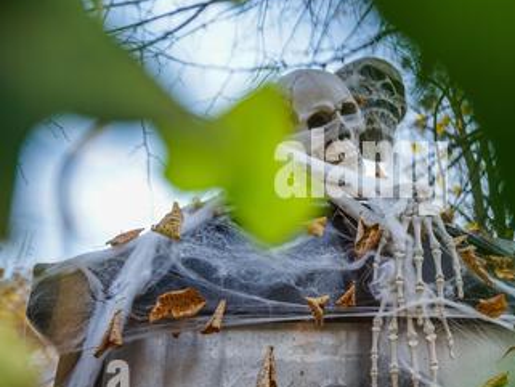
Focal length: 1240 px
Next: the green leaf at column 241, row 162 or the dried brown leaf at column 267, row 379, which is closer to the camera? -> the green leaf
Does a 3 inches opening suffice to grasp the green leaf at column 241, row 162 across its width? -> yes
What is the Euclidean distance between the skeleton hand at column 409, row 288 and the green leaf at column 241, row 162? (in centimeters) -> 54.5 centimeters
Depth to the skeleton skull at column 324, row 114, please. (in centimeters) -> 106.3 centimeters
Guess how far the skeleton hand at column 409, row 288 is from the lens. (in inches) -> 39.5 inches
